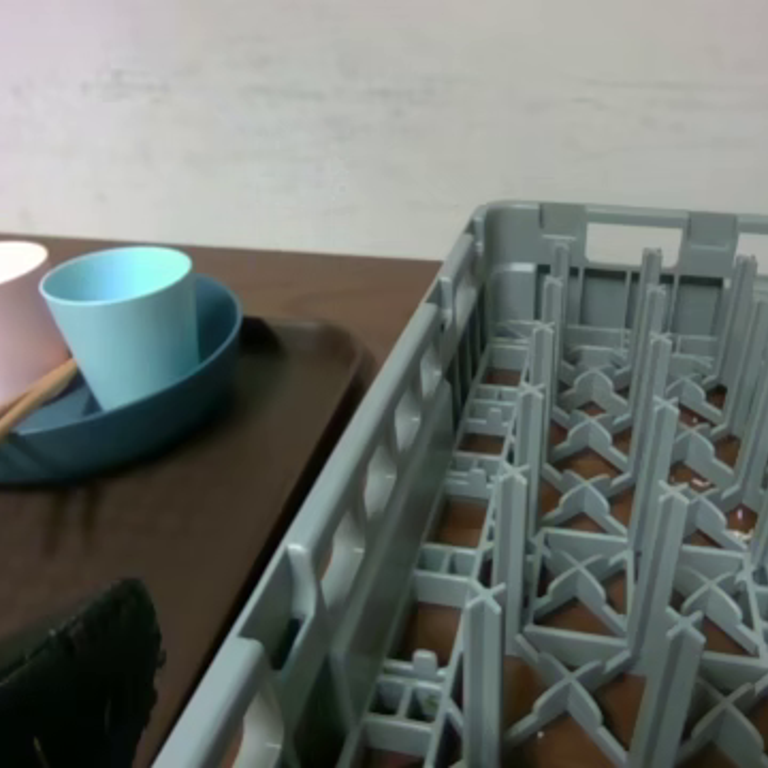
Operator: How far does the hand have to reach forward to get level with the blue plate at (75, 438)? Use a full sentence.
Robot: The gripper's remaining advance to be level with the blue plate at (75, 438) is 21.8cm.
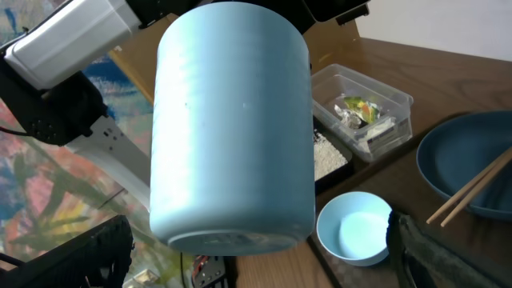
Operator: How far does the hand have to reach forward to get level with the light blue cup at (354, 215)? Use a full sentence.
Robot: The gripper's remaining advance to be level with the light blue cup at (354, 215) is 28.7cm.
